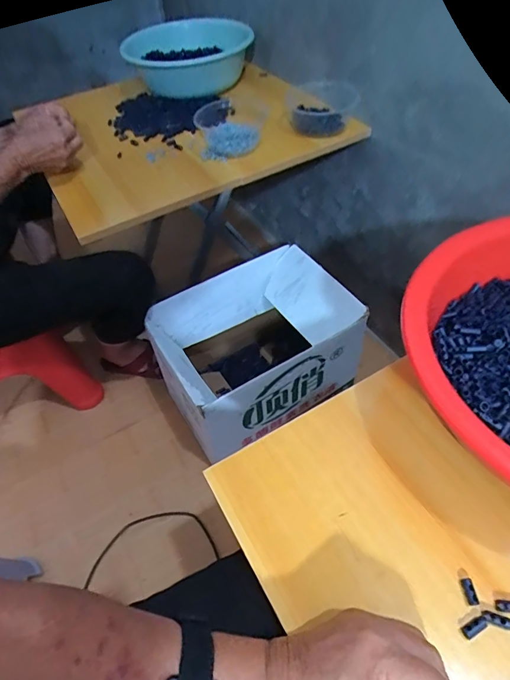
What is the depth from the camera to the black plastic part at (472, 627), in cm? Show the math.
Edge pixels: (463, 635), (486, 618)
Real size across the line of sight ≈ 2.2 cm
Size in pixels = √((486 − 463)² + (635 − 618)²) = 29 px
Focal length ≈ 420 px
Depth = focal length × real size / size in pixels = 420 × 2.2 / 29 = 31.9 cm
